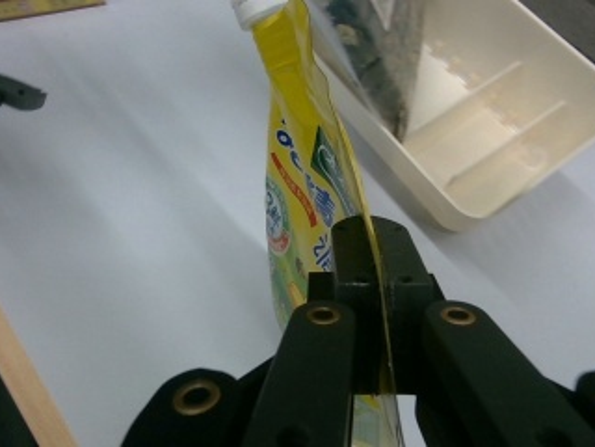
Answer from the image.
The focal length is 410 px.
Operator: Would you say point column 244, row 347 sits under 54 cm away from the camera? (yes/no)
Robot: Yes
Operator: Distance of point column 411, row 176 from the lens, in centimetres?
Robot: 31.1 cm
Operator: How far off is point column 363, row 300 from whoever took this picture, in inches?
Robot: 3.1 in
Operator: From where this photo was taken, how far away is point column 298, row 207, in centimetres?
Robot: 16.2 cm
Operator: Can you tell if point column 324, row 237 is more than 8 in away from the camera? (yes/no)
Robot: No
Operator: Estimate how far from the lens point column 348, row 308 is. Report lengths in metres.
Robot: 0.073 m
